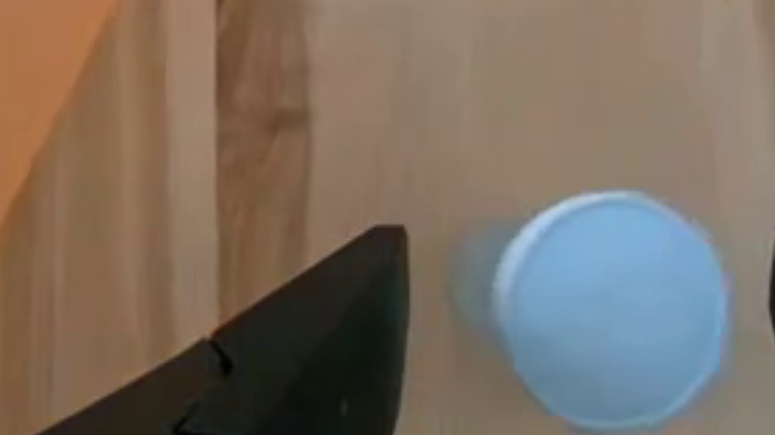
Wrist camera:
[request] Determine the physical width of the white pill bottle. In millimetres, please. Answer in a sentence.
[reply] The white pill bottle measures 28 millimeters across.
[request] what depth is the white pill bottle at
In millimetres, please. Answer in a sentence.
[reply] Relative to the camera, the white pill bottle sits at a depth of 103 millimeters.
